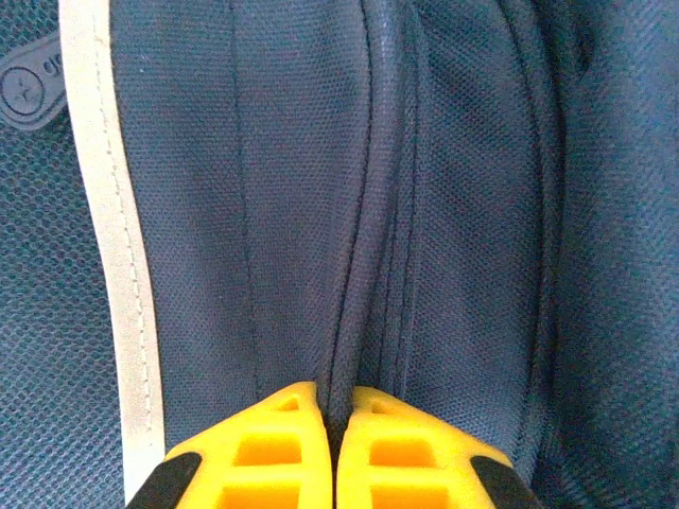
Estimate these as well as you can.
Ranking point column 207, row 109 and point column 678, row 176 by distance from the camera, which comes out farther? That's point column 207, row 109.
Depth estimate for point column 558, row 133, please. 0.095 metres, roughly.
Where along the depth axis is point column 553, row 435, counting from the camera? Depth: 0.102 metres.
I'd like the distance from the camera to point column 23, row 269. Around 0.101 metres.
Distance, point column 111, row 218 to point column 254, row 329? Roughly 0.043 metres.
